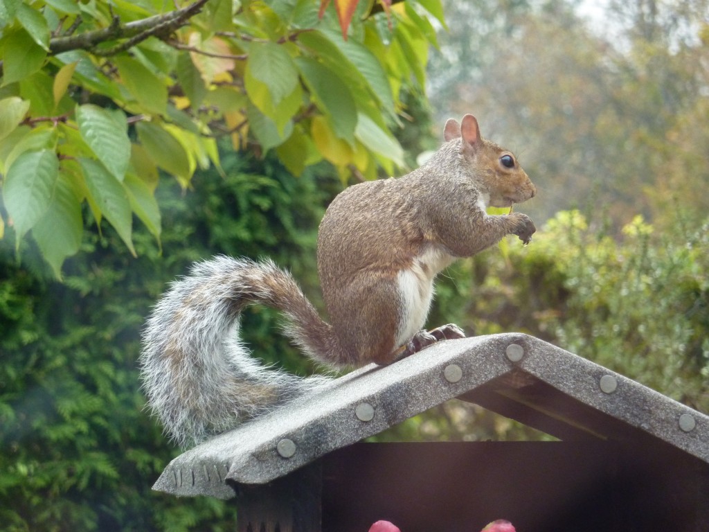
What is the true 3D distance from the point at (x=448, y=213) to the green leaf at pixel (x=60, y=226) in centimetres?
28.6 centimeters.

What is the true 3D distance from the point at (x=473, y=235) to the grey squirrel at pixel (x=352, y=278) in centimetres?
10.2 centimeters.

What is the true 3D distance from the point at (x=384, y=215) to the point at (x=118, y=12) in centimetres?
22.7 centimeters.

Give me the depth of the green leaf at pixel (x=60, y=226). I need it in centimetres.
80.8 centimeters.

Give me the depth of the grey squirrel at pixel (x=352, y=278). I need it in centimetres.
90.4 centimeters.

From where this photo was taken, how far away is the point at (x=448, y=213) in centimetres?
94.9 centimeters.

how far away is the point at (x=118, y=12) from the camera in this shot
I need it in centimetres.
87.5 centimeters.

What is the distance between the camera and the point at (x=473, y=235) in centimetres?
94.8 centimeters.

